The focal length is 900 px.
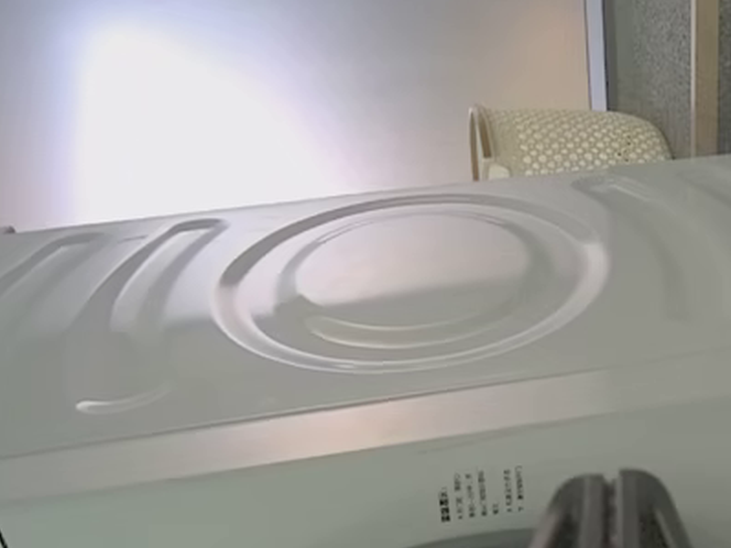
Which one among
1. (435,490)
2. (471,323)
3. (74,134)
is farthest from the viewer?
(74,134)

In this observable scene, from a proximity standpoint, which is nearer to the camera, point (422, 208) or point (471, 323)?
point (471, 323)

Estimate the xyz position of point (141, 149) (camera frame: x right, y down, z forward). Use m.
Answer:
(-0.293, -0.165, 1.370)

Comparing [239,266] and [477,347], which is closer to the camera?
[477,347]

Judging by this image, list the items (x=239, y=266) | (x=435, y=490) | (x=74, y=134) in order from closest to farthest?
(x=435, y=490) → (x=239, y=266) → (x=74, y=134)

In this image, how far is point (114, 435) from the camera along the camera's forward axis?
50.8 cm

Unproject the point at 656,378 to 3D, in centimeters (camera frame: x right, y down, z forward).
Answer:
(15.8, 5.7, 47.7)

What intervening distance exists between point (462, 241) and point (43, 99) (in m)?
0.836

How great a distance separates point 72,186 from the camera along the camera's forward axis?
1.381m

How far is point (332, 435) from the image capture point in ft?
1.585

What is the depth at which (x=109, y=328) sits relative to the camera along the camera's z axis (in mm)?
625

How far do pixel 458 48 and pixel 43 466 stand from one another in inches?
38.64

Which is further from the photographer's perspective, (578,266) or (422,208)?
(422,208)

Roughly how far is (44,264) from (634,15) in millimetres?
832

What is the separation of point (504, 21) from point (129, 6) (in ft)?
1.611

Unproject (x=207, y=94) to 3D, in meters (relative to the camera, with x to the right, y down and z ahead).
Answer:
(-0.204, -0.239, 1.348)

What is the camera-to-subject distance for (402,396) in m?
0.495

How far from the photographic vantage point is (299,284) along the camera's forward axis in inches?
25.22

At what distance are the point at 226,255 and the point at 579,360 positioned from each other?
30.0 centimetres

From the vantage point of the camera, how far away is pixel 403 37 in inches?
52.53

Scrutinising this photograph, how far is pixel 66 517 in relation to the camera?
1.592 feet

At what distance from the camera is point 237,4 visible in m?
1.313

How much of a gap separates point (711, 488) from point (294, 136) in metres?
0.988
